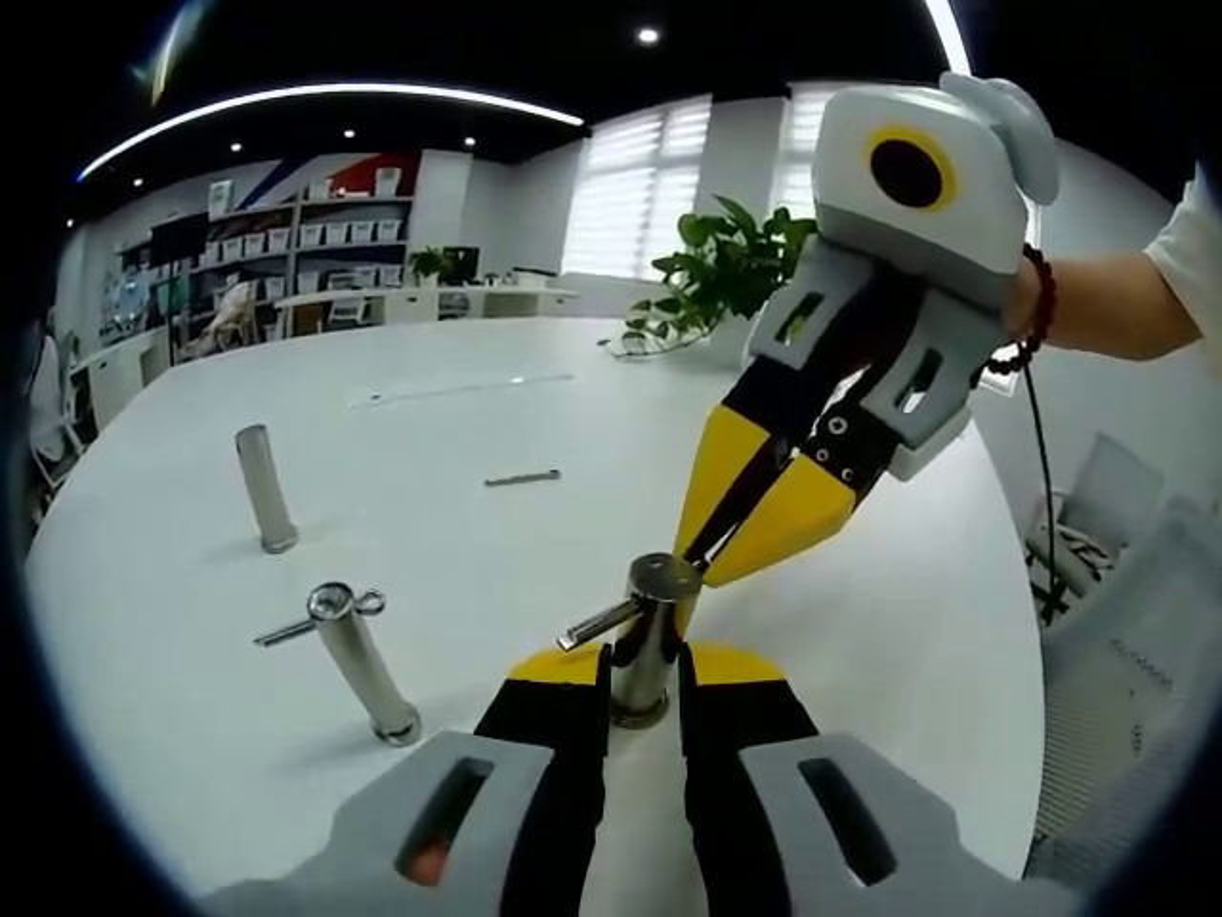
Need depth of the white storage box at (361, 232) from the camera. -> 326.6 centimeters.
